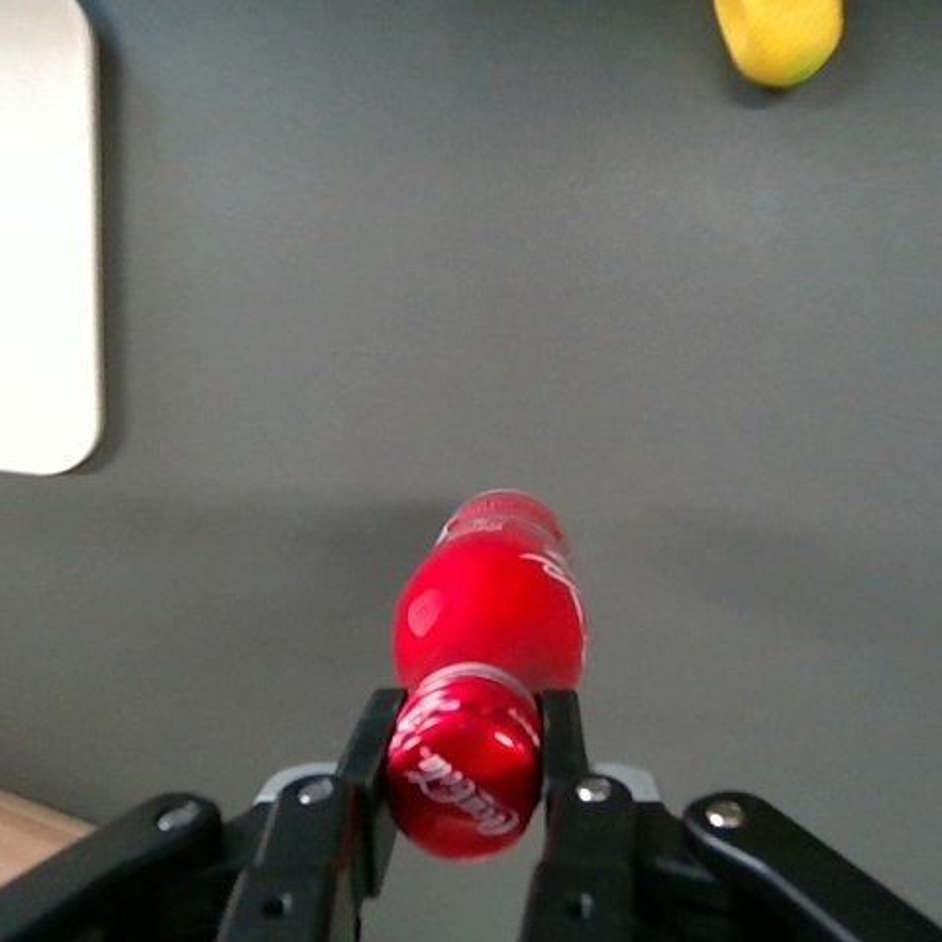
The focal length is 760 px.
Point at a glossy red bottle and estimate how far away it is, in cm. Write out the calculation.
Pixel: (487, 619)
Edge pixels: (397, 671), (577, 678)
Span in pixels = sqrt((577 - 397)^2 + (678 - 671)^2) = 180 px
Physical span: about 4.2 cm
Depth = focal length * physical span / span in pixels = 760 * 4.2 / 180 = 17.7 cm
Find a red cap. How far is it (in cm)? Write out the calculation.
Pixel: (466, 746)
Edge pixels: (464, 666), (464, 858)
Span in pixels = 858 - 666 = 192 px
Physical span: about 3.1 cm
Depth = focal length * physical span / span in pixels = 760 * 3.1 / 192 = 12.3 cm
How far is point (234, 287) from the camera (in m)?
0.418
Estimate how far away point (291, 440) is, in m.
0.432
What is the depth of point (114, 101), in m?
0.402
